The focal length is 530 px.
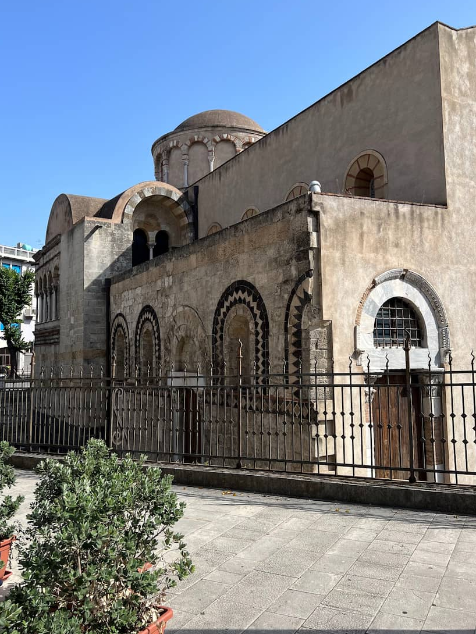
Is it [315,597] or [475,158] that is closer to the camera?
[315,597]

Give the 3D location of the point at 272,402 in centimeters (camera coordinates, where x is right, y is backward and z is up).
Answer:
(55, -863, -138)

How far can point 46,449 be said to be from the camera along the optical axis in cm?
1270

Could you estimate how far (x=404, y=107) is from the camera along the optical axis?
410 inches

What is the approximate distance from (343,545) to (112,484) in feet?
8.35

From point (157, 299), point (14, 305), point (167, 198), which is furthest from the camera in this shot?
point (14, 305)

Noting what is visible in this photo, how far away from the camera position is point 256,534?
15.7 feet

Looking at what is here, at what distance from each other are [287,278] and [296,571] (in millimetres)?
5139

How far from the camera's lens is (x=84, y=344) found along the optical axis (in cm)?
1584

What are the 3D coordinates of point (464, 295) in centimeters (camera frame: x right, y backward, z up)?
(423, -989, 40)

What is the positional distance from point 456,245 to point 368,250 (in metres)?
2.43

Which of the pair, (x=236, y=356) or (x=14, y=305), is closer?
(x=236, y=356)

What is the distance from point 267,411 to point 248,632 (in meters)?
5.61

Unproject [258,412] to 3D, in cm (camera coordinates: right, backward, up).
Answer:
(35, -907, -162)

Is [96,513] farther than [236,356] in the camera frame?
No

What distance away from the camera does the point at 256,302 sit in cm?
913

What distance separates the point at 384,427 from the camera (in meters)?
8.58

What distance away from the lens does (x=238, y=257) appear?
9.71 meters

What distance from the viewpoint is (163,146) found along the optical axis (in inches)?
857

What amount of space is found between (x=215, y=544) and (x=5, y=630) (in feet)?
8.87

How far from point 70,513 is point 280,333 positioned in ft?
20.7

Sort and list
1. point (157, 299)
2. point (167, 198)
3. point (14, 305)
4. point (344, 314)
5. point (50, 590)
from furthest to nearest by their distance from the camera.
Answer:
point (14, 305)
point (167, 198)
point (157, 299)
point (344, 314)
point (50, 590)

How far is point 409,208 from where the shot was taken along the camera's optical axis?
915 cm
